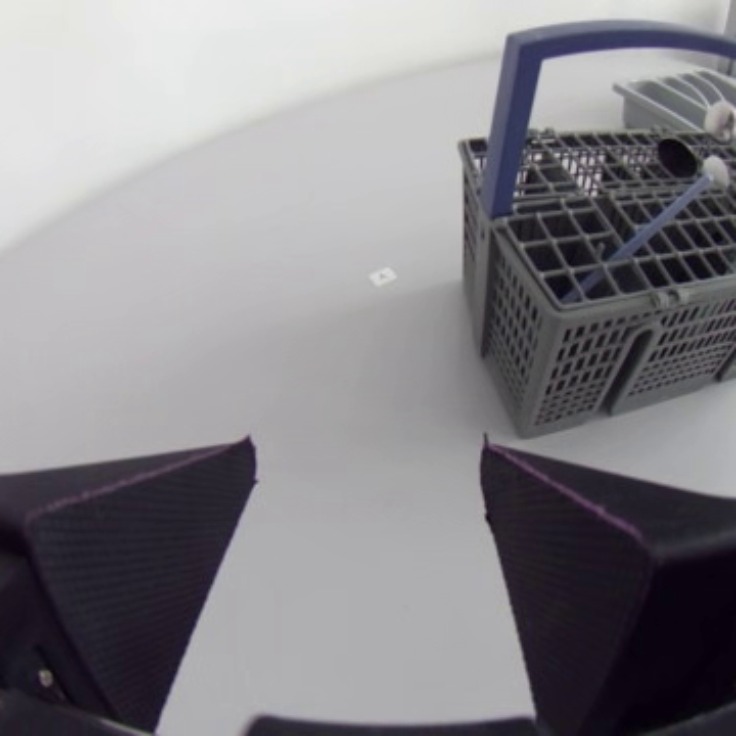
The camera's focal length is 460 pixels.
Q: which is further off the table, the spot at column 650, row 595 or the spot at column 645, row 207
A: the spot at column 650, row 595
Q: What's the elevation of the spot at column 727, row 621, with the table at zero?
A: 20.4 cm
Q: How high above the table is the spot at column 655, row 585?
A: 20.8 cm
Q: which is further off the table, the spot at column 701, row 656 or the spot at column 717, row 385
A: the spot at column 701, row 656
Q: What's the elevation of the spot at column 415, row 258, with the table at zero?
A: 0.0 cm
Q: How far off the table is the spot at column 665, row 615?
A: 20.5 cm
